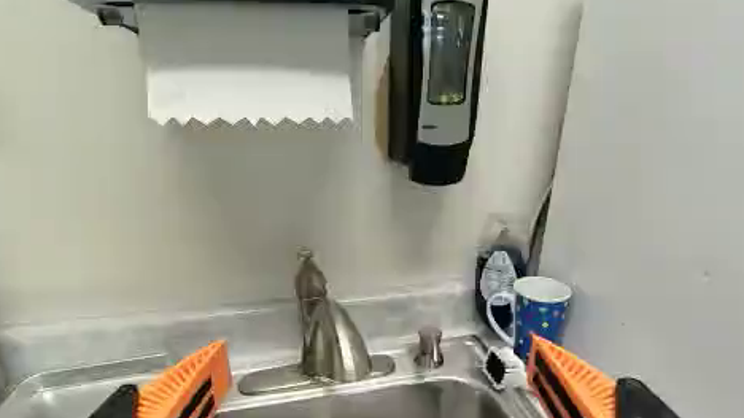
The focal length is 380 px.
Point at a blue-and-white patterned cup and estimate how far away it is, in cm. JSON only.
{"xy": [539, 299], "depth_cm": 58.7}
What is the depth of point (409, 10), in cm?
48.7
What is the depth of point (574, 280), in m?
0.607
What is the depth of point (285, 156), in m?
0.597
